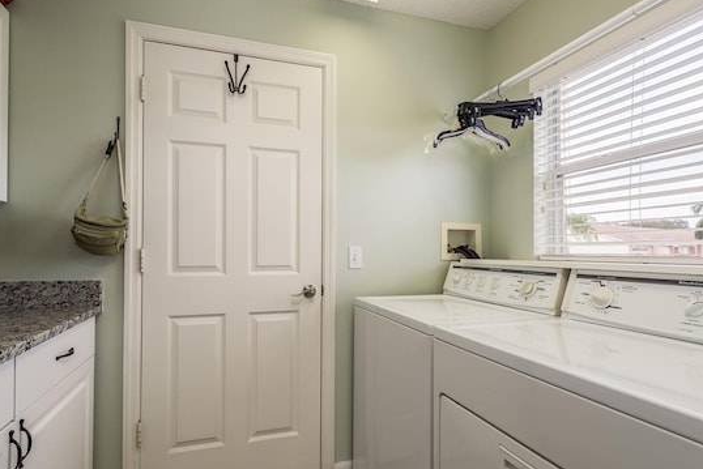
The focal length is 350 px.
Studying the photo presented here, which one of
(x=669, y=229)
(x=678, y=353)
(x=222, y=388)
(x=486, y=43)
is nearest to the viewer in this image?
(x=678, y=353)

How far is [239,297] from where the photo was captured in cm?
167

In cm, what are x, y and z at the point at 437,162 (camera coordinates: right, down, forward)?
(49, -41, 209)

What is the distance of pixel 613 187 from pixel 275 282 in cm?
156

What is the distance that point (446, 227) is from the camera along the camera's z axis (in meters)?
2.09

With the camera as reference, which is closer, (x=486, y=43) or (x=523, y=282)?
(x=523, y=282)

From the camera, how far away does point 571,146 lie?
5.75 feet

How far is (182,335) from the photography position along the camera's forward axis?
1.58 m

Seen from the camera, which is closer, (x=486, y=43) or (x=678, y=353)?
(x=678, y=353)

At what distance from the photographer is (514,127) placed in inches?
69.4

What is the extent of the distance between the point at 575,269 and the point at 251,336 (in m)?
1.42

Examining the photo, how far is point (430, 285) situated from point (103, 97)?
6.16ft

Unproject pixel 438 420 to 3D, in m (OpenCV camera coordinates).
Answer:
(0.28, 0.61, 1.14)

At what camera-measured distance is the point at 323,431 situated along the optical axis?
70.2 inches

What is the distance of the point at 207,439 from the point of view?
1.60 meters

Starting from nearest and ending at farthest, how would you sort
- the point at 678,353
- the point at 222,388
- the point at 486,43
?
the point at 678,353 → the point at 222,388 → the point at 486,43

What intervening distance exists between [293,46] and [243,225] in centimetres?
95

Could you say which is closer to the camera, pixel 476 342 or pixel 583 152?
pixel 476 342

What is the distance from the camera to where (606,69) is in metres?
1.61

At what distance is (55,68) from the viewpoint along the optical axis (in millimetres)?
1458

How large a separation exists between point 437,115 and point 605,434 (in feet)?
5.87

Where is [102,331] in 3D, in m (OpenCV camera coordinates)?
(-1.11, 0.43, 1.46)

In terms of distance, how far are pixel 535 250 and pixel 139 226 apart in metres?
1.95
